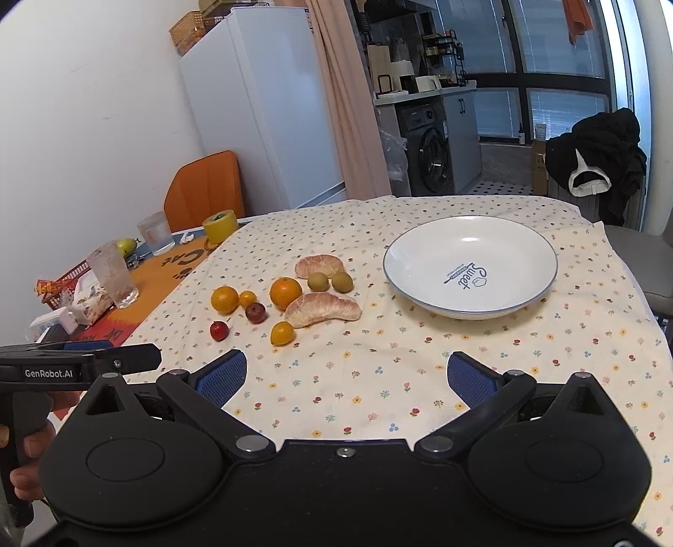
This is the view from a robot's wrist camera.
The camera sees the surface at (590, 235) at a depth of 354 millimeters.
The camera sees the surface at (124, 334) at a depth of 438 millimeters.
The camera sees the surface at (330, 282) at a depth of 426 millimeters.
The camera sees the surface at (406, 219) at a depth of 536 millimeters.
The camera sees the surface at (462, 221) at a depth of 414 millimeters.
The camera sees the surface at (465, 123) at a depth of 2193 millimeters.
